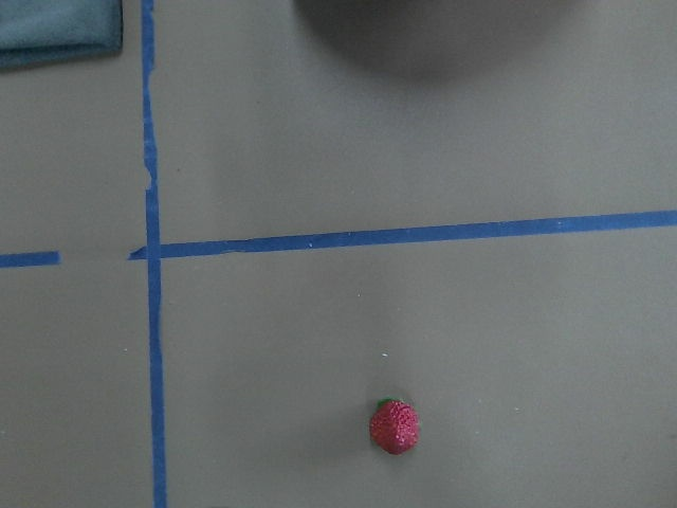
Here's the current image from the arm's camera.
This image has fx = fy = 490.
- the strawberry seen at (394,425) width (real): 3.0 cm
- the strawberry seen at (394,425) depth from viewpoint: 29.5 cm
